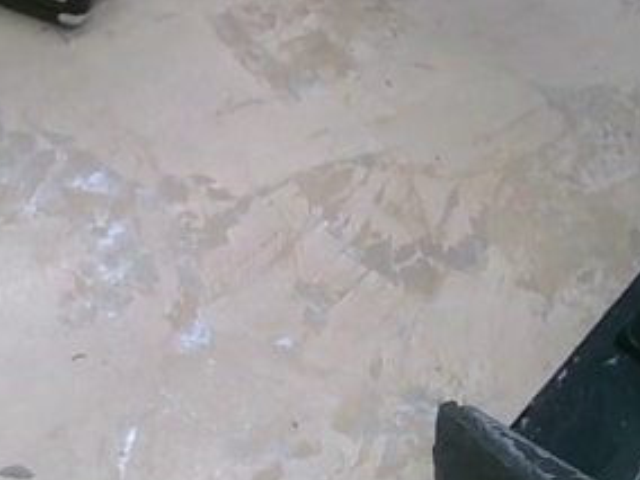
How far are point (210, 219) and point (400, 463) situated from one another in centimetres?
16.0

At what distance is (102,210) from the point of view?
0.496 m

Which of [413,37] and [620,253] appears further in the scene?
[413,37]

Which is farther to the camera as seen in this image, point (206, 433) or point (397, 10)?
point (397, 10)

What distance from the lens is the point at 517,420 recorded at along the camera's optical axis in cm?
51.3

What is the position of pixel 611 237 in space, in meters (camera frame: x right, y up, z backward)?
(0.178, 0.001, -0.621)

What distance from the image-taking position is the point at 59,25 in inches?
22.13

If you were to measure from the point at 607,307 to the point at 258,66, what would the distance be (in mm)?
252

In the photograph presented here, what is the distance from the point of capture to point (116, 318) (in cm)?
46.2

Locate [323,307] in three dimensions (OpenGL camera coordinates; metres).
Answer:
(0.000, -0.036, -0.512)

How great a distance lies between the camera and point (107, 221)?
49.3 centimetres

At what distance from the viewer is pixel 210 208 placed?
0.523 meters

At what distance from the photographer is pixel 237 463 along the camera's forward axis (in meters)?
0.441

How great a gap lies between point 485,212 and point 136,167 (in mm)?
213

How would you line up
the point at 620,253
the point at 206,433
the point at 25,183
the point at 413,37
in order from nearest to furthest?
the point at 206,433
the point at 25,183
the point at 620,253
the point at 413,37

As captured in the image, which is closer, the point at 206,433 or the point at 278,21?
the point at 206,433

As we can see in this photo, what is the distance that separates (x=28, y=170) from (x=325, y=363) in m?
0.184

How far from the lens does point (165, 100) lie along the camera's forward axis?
0.558m

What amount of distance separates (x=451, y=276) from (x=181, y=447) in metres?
0.196

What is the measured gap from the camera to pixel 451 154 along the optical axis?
61.5cm

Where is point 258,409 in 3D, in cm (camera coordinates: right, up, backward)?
(-3.1, -8.1, -46.2)

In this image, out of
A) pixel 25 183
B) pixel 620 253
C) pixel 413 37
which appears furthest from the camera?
pixel 413 37

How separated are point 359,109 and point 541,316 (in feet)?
0.547
